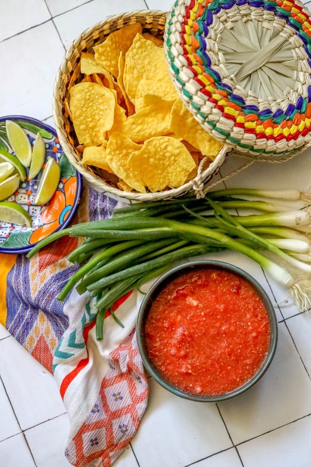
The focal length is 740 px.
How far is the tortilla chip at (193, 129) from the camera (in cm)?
71.4
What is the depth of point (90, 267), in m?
0.76
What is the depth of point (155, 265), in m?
0.76
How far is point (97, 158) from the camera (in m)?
0.74
